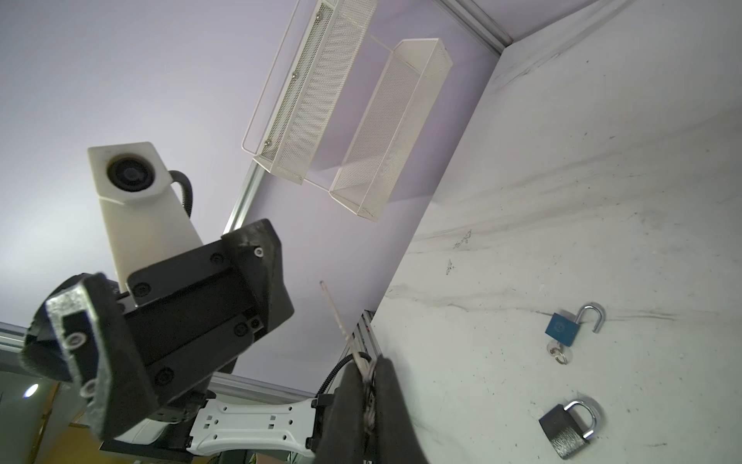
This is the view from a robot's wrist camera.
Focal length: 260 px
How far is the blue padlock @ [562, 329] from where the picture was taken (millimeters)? 277 millimeters
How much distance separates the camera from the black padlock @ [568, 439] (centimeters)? 23.9 centimeters
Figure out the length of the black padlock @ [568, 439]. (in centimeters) 5.0 centimeters
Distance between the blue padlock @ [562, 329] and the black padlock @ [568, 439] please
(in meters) 0.092 meters
